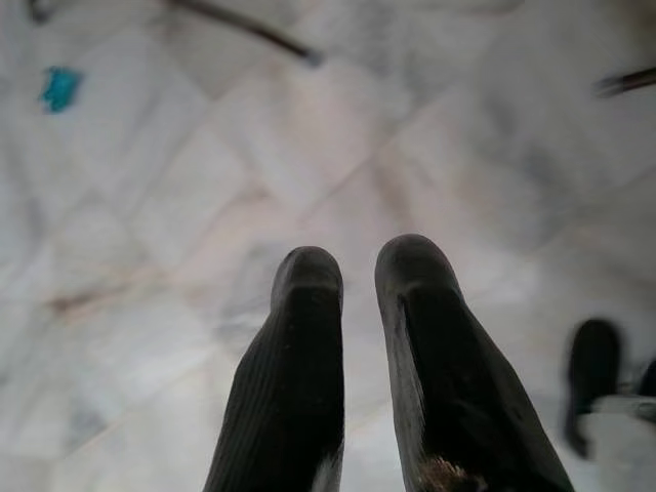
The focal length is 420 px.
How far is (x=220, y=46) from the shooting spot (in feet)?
2.56

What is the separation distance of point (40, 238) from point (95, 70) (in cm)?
36.1

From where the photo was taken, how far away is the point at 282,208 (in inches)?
28.50

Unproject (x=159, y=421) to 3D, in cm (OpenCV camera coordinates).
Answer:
(-32.9, 33.0, 78.5)

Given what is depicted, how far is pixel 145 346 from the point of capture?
794 millimetres

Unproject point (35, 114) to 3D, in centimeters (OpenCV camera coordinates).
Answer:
(-62.1, -27.7, 85.9)

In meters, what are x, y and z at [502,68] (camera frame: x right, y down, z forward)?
(0.286, -0.303, 0.699)

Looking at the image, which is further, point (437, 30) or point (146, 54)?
point (146, 54)

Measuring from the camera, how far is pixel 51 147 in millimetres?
848

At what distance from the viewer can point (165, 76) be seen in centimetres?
79.9

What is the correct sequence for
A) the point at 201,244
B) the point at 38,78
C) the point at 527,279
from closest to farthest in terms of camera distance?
1. the point at 527,279
2. the point at 201,244
3. the point at 38,78

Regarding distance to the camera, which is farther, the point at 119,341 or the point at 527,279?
the point at 119,341

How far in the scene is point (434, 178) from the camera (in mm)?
650

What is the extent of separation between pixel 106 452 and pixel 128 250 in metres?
0.40

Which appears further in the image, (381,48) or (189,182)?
(189,182)

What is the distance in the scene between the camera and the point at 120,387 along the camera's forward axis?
0.81 metres

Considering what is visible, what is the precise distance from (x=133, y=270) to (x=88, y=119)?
321 millimetres

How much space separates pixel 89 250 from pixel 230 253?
0.31 meters

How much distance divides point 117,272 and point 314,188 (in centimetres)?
43.0

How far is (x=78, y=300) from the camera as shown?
0.83 meters

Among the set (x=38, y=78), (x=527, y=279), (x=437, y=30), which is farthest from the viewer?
(x=38, y=78)

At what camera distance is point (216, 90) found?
778mm

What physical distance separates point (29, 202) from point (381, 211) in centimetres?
73.8
